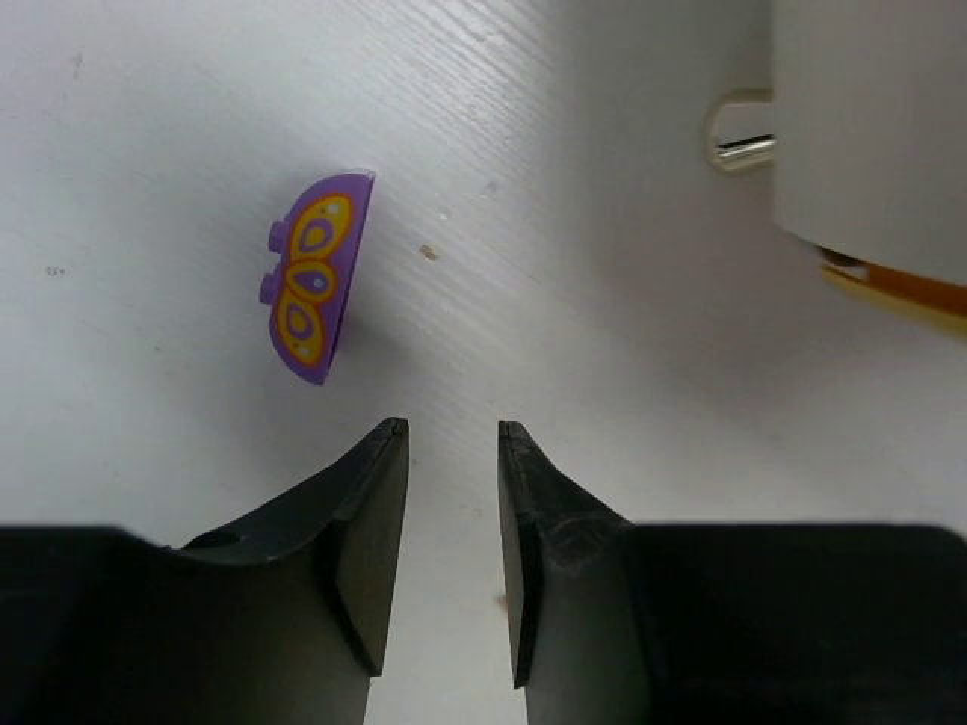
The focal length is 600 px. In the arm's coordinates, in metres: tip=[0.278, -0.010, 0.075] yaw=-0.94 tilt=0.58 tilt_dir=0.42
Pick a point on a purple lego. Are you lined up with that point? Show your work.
Purple lego: at (313, 277)
Where the gripper would land: (433, 356)
Gap right in the image ≈ -0.035 m
Gap up in the image ≈ 0.035 m
Image right, in the arm's axes = (cos(yaw), sin(yaw)) = (cos(-0.94), sin(-0.94)) = (0.590, -0.808)
Image up, in the arm's axes = (-sin(yaw), cos(yaw)) = (0.808, 0.590)
Move = gap right · image right + gap up · image up = -0.035 · (0.590, -0.808) + 0.035 · (0.808, 0.590) = (0.008, 0.049) m
Target = tip + move = (0.278, -0.010) + (0.008, 0.049) = (0.286, 0.039) m
Distance to move = √(0.008² + 0.049²) = 0.050 m
Lined up (within 0.02 m)? 0.050 ≥ 0.02, so no
